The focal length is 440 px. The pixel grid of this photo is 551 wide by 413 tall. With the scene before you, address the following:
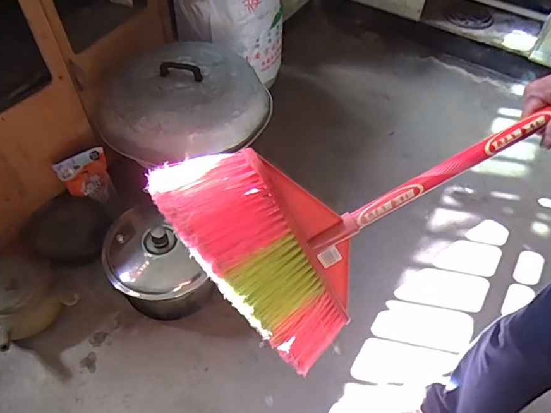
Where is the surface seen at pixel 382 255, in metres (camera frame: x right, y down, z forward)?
(0.281, 0.129, 1.169)

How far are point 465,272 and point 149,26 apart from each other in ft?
3.529

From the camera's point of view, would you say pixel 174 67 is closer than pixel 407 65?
Yes

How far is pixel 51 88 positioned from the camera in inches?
38.95

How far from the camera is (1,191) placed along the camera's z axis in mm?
1011

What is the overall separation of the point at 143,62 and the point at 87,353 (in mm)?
709

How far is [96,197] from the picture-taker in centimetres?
114.6

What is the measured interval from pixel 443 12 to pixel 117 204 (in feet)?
4.505

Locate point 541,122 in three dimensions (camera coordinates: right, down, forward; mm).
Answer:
(298, -95, 508)

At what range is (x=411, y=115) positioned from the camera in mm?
1555

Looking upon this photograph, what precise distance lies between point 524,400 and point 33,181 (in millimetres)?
1121

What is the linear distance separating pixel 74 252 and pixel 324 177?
0.761 meters

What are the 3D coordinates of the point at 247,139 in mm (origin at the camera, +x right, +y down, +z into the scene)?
(-67, -158, 1018)

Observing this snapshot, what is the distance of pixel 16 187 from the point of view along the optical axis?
1.040m

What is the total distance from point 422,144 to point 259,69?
58.3cm

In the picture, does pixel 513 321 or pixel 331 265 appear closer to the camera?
pixel 331 265

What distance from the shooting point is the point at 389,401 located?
0.919m

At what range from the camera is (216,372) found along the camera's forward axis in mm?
976

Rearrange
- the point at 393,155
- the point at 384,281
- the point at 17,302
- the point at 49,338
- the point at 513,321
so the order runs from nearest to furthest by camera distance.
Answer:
the point at 513,321 < the point at 17,302 < the point at 49,338 < the point at 384,281 < the point at 393,155

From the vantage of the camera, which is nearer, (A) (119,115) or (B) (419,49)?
(A) (119,115)

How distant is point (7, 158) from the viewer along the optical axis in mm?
989

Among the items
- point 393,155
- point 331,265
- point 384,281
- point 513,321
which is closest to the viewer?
point 331,265

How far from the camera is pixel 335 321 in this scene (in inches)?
22.76
